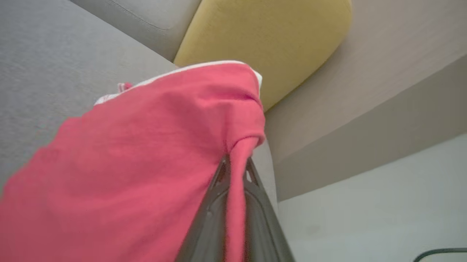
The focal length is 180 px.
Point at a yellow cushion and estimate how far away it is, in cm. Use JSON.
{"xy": [279, 35], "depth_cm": 38.3}
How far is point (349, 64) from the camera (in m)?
0.420
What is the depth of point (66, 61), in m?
0.222
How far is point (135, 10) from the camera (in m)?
0.434
